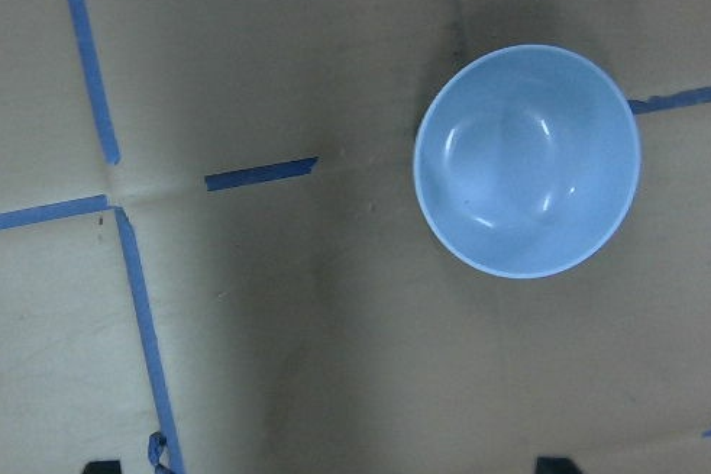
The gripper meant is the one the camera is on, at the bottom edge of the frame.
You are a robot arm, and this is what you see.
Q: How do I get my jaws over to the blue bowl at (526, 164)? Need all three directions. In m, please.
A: 0.146 m right, 0.067 m up, 0.280 m forward
